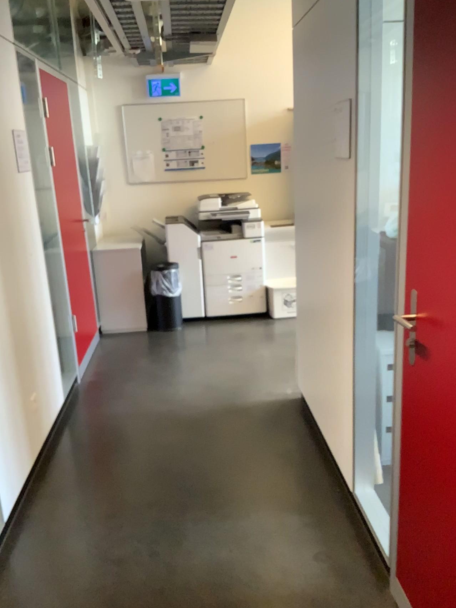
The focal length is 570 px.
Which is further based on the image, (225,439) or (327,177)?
(225,439)

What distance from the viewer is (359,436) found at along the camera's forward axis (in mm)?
2393

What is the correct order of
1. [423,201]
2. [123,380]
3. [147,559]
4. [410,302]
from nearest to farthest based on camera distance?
[423,201], [410,302], [147,559], [123,380]

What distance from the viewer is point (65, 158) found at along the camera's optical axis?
4172 millimetres

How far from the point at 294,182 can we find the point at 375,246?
0.76 meters

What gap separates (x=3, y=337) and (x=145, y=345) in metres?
2.28

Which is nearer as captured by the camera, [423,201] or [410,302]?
[423,201]

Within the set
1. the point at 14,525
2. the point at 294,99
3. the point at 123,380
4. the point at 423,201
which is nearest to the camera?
the point at 423,201

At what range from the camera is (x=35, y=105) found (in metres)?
3.29

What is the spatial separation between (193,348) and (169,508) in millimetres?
2128

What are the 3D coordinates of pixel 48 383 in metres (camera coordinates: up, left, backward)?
(-0.44, 0.99, -3.15)

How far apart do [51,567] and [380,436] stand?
138 centimetres

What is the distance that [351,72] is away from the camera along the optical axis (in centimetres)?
222

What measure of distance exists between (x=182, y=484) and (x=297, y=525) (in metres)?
0.62

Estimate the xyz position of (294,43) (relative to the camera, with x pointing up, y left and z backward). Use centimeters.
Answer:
(118, -30, -261)

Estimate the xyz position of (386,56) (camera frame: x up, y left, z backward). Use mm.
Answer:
(832, -532, -1947)

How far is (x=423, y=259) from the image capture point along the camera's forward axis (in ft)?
4.96

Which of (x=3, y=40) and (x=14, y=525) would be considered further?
(x=3, y=40)

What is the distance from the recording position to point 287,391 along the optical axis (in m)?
3.77

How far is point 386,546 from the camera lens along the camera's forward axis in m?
2.05

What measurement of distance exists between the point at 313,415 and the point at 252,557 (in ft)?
3.68

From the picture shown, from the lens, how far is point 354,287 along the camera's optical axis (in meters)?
2.26

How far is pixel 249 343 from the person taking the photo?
469 centimetres
